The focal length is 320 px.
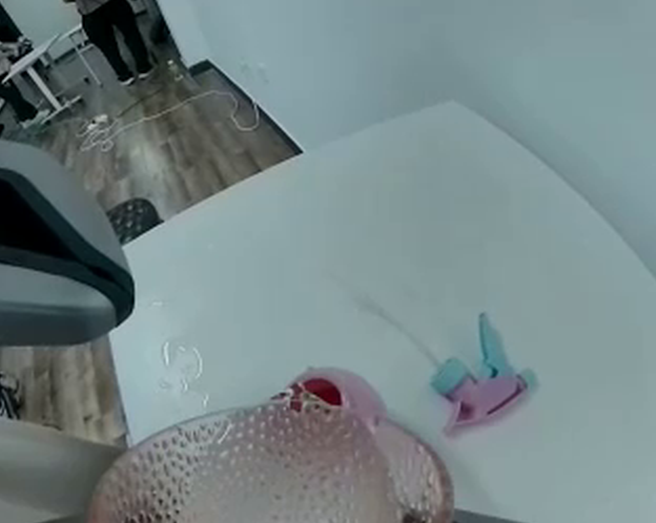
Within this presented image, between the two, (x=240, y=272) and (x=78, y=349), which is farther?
(x=78, y=349)

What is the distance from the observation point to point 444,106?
52.5 centimetres

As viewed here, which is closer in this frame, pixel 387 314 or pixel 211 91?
pixel 387 314

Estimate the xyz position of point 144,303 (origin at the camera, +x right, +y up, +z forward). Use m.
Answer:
(-0.216, -0.041, 0.338)

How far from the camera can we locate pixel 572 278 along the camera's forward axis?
318 millimetres

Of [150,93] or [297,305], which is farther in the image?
[150,93]

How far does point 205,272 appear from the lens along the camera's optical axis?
358mm

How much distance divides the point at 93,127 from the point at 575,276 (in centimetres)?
348.8

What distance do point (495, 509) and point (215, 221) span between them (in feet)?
1.416

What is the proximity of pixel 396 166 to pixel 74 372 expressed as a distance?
148.6cm

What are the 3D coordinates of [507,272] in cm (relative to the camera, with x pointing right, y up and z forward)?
(18.9, -0.4, 32.6)

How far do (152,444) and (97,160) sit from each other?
2783 millimetres

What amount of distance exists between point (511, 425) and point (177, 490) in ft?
0.900

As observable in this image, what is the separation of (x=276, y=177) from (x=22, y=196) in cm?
37.1

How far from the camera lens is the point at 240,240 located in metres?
0.382

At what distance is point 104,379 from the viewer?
3.482 feet

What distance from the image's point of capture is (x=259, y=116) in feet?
6.761

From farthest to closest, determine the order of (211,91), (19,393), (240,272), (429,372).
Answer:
(211,91)
(19,393)
(240,272)
(429,372)

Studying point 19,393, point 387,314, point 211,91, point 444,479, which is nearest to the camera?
point 444,479

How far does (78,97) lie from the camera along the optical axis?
9.890ft

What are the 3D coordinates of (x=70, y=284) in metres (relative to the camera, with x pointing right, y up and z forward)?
(-0.081, -0.003, 0.083)

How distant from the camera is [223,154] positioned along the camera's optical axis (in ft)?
6.108

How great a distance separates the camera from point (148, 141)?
212.6 centimetres
